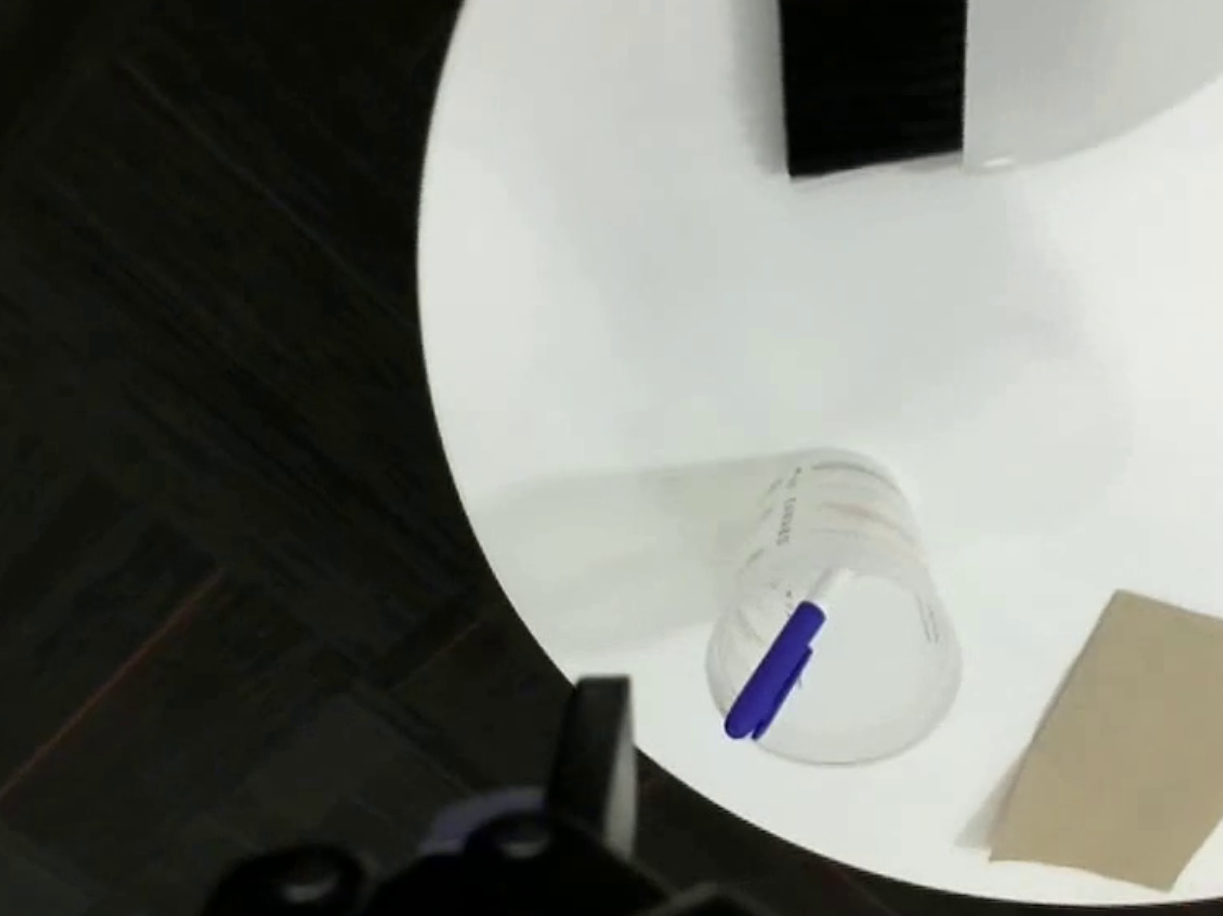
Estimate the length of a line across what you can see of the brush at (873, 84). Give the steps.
Real size ≈ 6.1 cm
Edges: (782, 84), (962, 84)
Size in pixels = 962 − 782 = 180 px
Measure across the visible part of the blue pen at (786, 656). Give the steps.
Real size ≈ 7.1 cm
Edges: (736, 739), (838, 572)
Size in pixels = √((838 − 736)² + (739 − 572)²) = 196 px
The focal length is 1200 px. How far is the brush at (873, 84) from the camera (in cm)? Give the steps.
Distance = focal length × real size ÷ size in pixels = 1200 × 6.1 ÷ 180 = 40.7 cm
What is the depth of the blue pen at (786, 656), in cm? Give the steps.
Distance = focal length × real size ÷ size in pixels = 1200 × 7.1 ÷ 196 = 43.5 cm
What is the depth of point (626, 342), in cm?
48.3
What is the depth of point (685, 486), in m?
0.52
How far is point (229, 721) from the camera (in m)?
1.53
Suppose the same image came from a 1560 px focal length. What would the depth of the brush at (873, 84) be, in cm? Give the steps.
Distance = focal length × real size ÷ size in pixels = 1560 × 6.1 ÷ 180 = 52.9 cm
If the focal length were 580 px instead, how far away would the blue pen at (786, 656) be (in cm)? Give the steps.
Distance = focal length × real size ÷ size in pixels = 580 × 7.1 ÷ 196 = 21.0 cm
